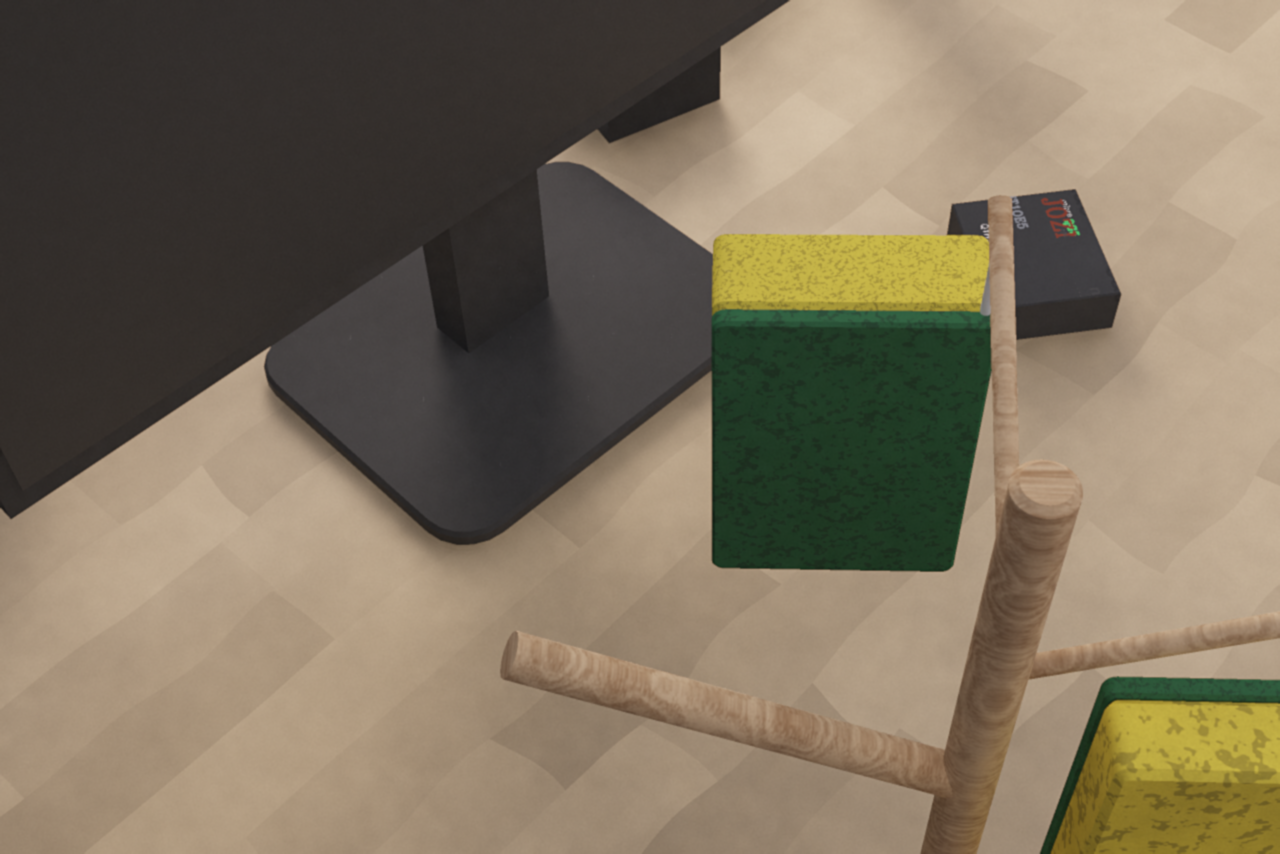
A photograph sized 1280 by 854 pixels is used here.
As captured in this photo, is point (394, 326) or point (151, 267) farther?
point (394, 326)

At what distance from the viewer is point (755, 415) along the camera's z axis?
47.4 centimetres

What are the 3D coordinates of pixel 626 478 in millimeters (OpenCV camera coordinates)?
(-7, 25, 825)

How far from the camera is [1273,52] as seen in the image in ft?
3.306

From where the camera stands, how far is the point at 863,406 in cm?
46.9

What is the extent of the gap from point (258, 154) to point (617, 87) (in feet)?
0.677

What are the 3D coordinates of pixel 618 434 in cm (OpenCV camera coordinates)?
(-1.0, 0.4, 83.2)

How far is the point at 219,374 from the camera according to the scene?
2.373 feet

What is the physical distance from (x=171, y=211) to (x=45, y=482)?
4.92 inches

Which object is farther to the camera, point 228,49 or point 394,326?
point 394,326

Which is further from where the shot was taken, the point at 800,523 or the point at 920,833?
the point at 920,833

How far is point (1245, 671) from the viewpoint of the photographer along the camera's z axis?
75.1 centimetres

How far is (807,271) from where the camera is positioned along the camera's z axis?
45.6cm

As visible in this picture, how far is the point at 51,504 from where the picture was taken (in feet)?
2.705

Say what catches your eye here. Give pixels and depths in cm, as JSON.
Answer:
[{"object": "monitor", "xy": [314, 186], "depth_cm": 69.9}]

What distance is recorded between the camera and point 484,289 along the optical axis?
2.765 ft

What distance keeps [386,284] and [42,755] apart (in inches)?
11.60

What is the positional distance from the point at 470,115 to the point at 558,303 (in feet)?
0.525
